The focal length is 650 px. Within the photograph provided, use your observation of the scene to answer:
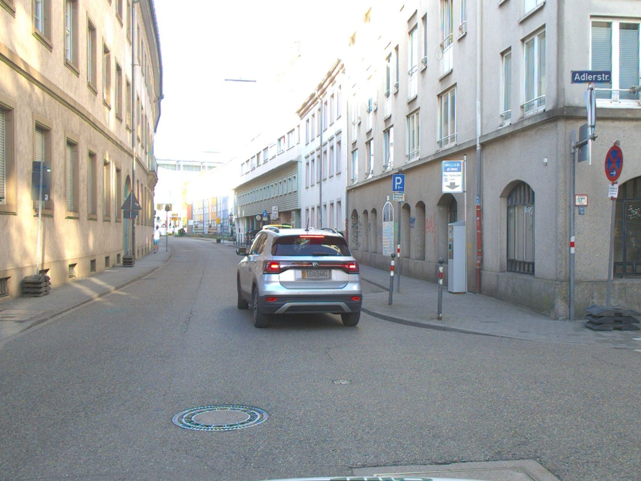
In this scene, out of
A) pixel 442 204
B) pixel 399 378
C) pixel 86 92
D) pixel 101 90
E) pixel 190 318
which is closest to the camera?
pixel 399 378

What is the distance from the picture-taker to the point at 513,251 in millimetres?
14279

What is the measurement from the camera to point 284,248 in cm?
1005

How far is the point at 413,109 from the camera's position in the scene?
2119 cm

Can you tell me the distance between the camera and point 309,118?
148ft

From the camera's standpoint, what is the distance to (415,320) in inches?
440

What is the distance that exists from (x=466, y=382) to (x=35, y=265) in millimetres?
12799

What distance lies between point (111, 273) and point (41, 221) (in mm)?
6277

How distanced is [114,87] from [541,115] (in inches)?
785

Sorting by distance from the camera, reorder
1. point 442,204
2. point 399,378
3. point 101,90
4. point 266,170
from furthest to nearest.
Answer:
1. point 266,170
2. point 101,90
3. point 442,204
4. point 399,378

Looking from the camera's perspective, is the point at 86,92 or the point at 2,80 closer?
the point at 2,80

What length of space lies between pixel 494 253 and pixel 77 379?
10342 millimetres

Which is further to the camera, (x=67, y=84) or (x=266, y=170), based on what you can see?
(x=266, y=170)

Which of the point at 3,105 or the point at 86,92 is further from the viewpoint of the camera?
the point at 86,92

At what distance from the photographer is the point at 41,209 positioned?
16.4 meters

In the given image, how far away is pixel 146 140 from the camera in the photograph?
40851 mm

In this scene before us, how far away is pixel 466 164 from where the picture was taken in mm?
15489

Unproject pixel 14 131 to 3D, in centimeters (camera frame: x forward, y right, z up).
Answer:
(1465, -679, 231)

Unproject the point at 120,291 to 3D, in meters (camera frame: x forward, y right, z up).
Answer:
(17.42, -5.31, -1.28)

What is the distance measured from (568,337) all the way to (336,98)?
92.4ft

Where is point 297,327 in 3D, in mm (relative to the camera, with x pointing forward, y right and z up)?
(10176, -359, -1304)

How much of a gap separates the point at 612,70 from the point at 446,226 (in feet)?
29.2

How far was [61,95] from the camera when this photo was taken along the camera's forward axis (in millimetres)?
18113
